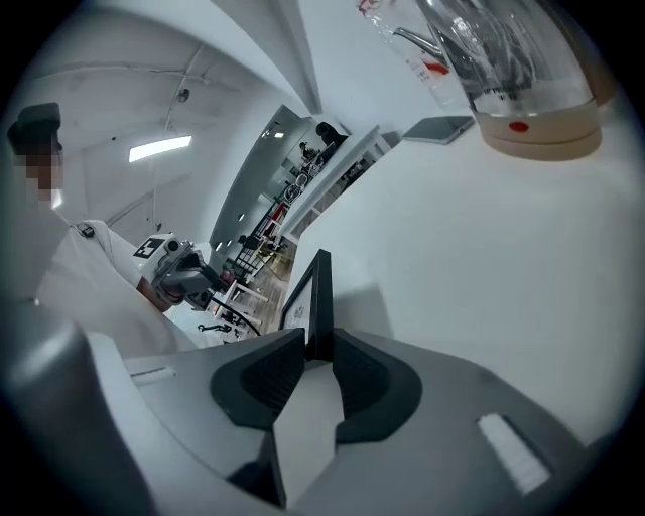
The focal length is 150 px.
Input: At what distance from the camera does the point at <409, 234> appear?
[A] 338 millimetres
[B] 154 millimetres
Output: B
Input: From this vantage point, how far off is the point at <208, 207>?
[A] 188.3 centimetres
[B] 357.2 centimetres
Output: B
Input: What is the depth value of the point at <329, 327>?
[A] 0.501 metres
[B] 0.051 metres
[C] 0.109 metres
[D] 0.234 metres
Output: C
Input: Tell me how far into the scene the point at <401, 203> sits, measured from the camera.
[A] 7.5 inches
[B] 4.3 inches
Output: A
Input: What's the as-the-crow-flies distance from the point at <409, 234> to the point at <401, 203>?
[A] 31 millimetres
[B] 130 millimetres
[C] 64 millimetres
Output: C
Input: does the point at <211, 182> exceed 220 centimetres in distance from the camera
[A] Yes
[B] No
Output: A
